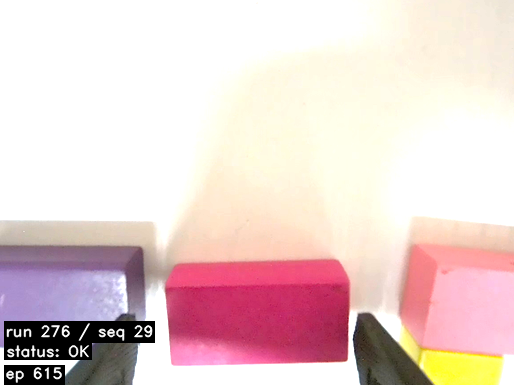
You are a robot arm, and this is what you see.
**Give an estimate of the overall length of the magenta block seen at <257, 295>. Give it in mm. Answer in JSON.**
{"value_mm": 58}

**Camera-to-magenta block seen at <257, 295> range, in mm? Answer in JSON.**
{"value_mm": 94}

